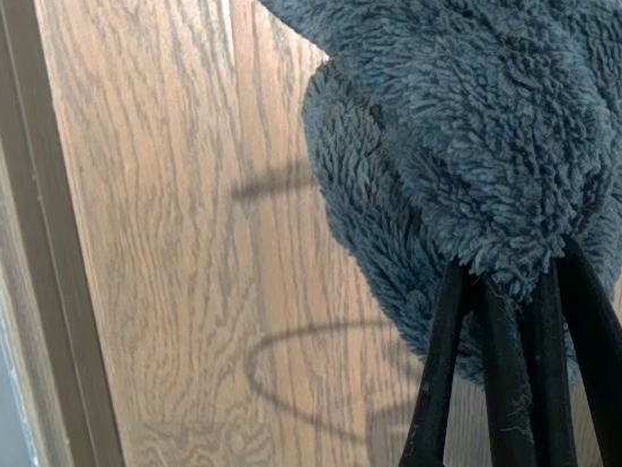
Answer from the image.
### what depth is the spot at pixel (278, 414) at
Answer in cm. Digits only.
55.3

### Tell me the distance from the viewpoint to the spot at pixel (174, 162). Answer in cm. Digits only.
49.8

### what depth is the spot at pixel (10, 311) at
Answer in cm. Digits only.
47.2

